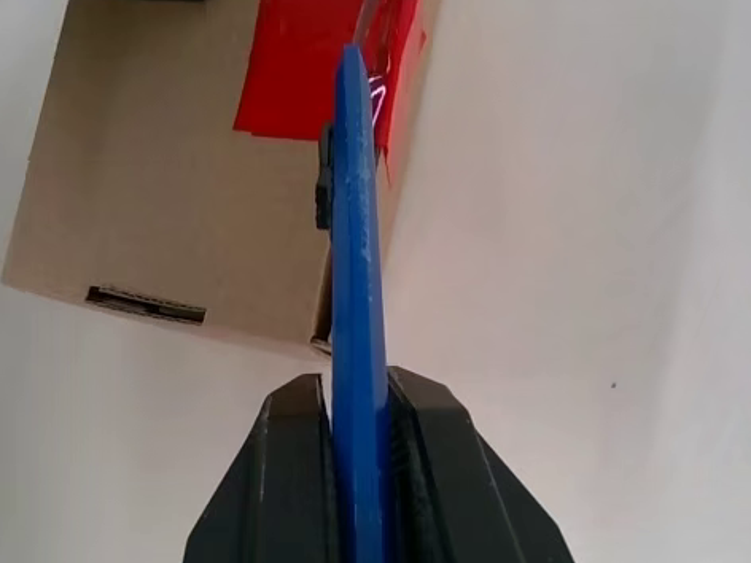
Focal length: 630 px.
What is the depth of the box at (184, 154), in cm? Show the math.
Actual size ≈ 8.0 cm
Edges: (163, 322), (204, 2)
Size in pixels = sqrt((204 - 163)^2 + (322 - 2)^2) = 323 px
Depth = focal length * actual size / size in pixels = 630 * 8.0 / 323 = 15.6 cm
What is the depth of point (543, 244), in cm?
19.5
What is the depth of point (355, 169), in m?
0.09
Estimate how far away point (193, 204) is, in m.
0.15
